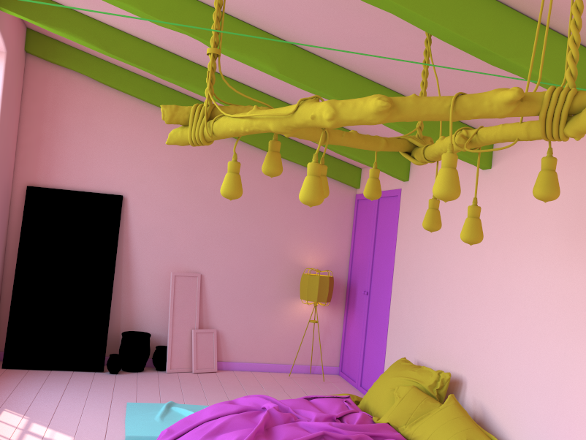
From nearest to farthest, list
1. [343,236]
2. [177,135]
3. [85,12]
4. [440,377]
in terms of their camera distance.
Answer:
1. [177,135]
2. [440,377]
3. [85,12]
4. [343,236]

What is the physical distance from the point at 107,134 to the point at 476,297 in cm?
522

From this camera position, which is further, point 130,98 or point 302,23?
point 130,98

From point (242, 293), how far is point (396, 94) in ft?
14.1

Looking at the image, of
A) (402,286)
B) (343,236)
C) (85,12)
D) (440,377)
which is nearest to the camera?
(440,377)

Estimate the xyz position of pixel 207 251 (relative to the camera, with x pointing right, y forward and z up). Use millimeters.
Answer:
(-1140, 8744, -428)

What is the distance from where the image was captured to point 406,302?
709 centimetres

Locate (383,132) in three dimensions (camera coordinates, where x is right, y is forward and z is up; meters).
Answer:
(0.95, 6.82, 0.92)

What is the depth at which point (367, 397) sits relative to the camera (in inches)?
243

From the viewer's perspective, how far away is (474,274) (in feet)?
18.7

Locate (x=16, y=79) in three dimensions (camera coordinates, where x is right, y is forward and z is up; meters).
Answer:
(-3.27, 7.83, 1.66)

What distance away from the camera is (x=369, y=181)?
3545mm

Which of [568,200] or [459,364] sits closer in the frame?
[568,200]

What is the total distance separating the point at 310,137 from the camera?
10.6 ft

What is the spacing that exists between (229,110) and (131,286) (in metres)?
5.91

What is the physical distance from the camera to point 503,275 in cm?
524

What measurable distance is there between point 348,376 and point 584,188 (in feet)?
17.0

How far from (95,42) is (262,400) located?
391 cm

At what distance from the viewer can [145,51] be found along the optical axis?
6.74 m

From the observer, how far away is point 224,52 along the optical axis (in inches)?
203

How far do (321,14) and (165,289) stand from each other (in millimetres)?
5138

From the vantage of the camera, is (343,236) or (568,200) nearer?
(568,200)

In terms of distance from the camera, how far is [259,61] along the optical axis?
5162mm
